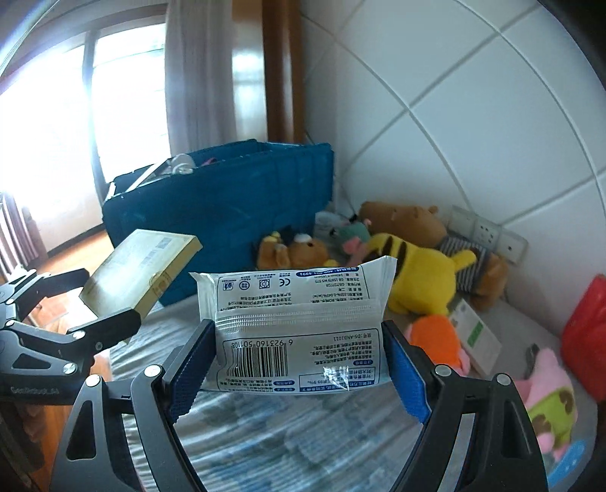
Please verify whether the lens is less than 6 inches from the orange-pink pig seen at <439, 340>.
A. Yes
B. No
B. No
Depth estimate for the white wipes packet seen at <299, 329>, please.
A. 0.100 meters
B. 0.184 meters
A. 0.100 meters
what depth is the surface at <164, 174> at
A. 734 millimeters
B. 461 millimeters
B. 461 millimeters
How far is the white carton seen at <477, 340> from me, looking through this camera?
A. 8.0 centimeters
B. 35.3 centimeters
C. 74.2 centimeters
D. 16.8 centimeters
B. 35.3 centimeters
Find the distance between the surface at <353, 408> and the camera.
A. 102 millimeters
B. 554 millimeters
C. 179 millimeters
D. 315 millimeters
D. 315 millimeters
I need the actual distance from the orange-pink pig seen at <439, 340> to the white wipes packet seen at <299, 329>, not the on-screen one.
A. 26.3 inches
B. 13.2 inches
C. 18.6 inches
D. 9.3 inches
B. 13.2 inches
